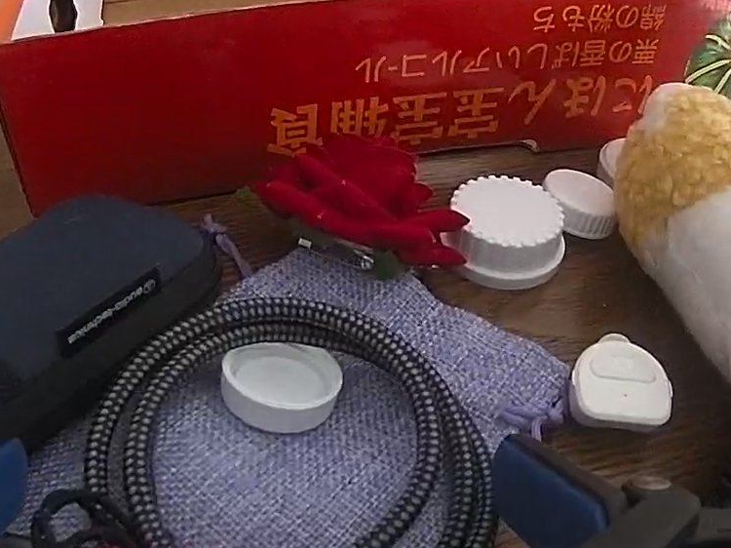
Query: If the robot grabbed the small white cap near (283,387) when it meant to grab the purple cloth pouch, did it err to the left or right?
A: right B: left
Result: B: left
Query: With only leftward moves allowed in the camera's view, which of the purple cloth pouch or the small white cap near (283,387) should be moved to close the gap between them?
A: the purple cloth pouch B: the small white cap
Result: A: the purple cloth pouch
